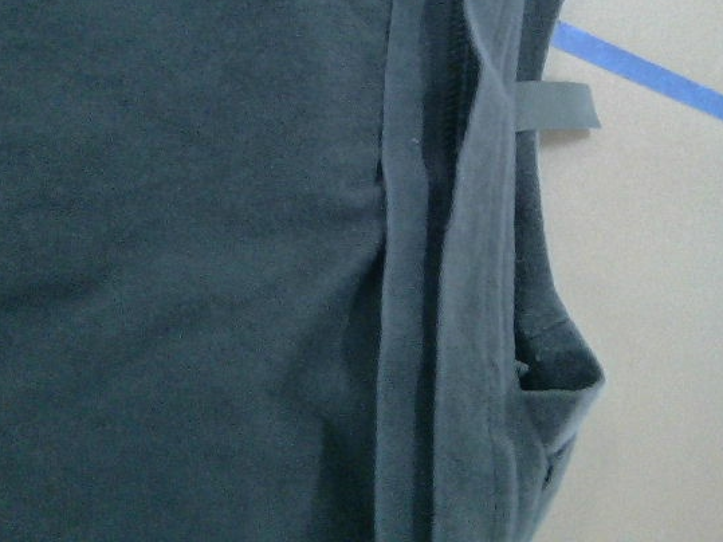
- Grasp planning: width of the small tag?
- About 1.6 cm.
